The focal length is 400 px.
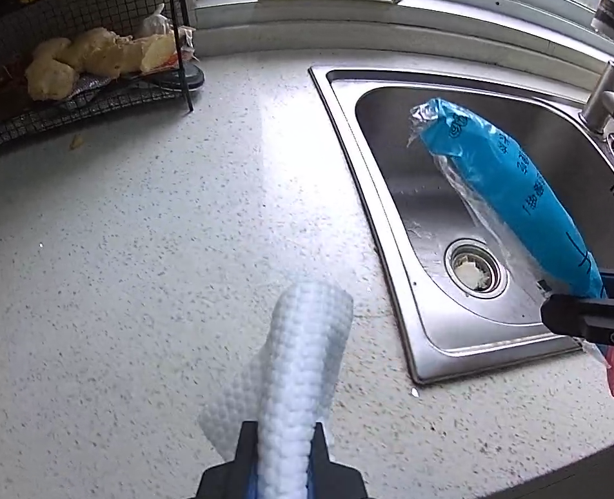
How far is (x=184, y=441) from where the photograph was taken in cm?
22.2

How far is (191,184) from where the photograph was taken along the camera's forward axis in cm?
35.4

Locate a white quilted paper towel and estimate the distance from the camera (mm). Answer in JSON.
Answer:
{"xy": [306, 374], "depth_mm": 104}

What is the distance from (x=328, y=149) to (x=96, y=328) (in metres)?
0.270

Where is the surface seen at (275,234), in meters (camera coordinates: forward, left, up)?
(0.321, 0.026, 0.013)

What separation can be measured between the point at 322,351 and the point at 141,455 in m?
0.180

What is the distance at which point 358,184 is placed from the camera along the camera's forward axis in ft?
1.158

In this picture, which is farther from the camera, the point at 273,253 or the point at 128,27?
the point at 128,27

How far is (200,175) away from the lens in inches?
14.24

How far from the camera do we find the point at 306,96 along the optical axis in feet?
1.478

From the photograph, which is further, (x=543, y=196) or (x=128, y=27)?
(x=128, y=27)

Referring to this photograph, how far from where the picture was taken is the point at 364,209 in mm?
340

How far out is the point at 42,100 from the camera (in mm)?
361

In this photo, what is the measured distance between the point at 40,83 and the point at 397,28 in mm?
470

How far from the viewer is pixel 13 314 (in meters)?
0.268

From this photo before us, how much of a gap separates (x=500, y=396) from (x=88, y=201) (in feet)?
1.293

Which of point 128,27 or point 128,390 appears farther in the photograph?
point 128,27

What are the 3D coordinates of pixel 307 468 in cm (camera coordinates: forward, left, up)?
(8.9, -0.1, -5.5)
